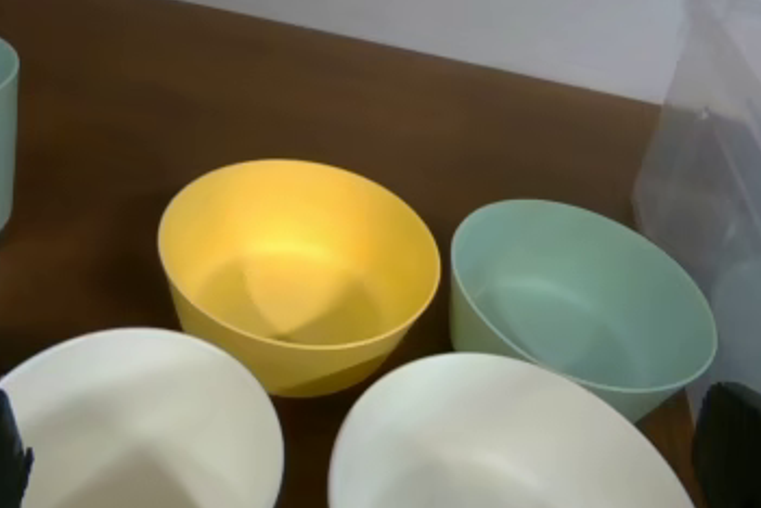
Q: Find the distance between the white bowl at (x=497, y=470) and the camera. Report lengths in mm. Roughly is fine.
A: 271
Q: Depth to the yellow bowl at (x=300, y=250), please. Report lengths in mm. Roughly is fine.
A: 360
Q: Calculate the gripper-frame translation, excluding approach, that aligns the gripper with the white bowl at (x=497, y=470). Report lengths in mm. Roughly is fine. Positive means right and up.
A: [+51, -149]
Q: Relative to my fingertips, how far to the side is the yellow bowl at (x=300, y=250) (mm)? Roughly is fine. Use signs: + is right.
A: -34
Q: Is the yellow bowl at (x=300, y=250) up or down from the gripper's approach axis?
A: down
